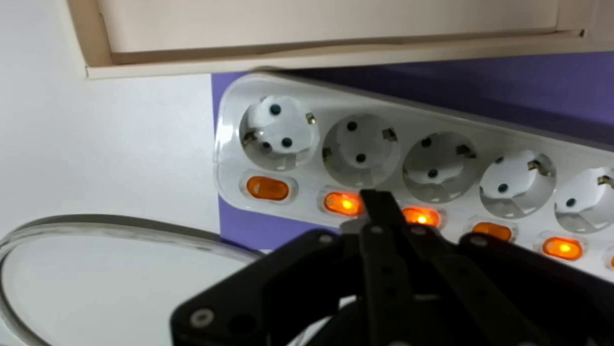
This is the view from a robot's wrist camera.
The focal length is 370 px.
- estimated depth of the purple sheet at (465,83): 21 cm.
- point (74,331) distance from lens: 28 cm.
- point (196,65) camera range: 19 cm.
- farther item, point (200,233) vs point (461,44): Point (200,233).
- farther target (point (563,229), point (130,327)): Point (130,327).
